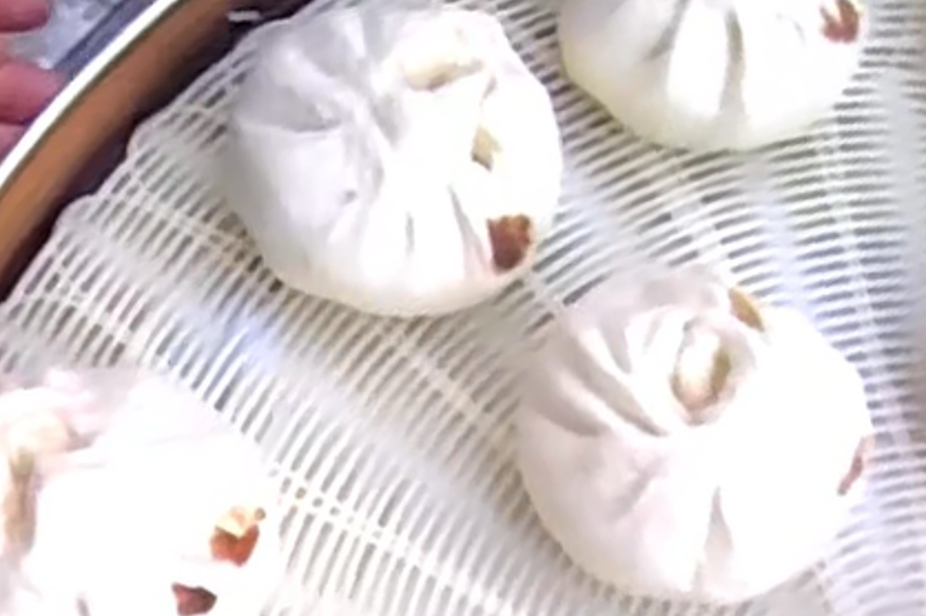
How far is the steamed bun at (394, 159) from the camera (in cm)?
31.6
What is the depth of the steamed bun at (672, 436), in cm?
29.7
